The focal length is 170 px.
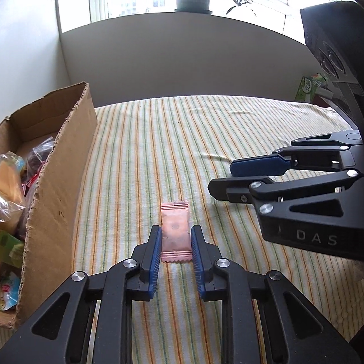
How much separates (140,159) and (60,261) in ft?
0.40

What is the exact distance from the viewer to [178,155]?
0.580ft

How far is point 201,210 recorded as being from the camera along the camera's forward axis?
0.457 ft

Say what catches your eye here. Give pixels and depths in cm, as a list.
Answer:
- striped counter (235, 135): 20.3 cm
- pink sachet (175, 234): 12.2 cm
- cardboard box (67, 173): 11.5 cm

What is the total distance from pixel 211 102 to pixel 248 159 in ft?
0.51

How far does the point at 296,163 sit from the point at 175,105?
0.19m

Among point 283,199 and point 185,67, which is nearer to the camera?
point 283,199

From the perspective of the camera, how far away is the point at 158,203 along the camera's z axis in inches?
5.58

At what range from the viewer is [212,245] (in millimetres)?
97

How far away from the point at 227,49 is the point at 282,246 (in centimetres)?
71.1

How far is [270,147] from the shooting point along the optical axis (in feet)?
0.64

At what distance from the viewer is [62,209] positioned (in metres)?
0.10

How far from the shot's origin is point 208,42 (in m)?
0.49

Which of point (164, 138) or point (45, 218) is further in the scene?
point (164, 138)

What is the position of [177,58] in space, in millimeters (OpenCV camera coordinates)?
(-13, -465, 528)

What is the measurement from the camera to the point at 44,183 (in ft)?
0.26

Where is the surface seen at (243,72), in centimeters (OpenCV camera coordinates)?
(27.3, -47.8, 60.8)

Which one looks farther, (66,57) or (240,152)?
(66,57)
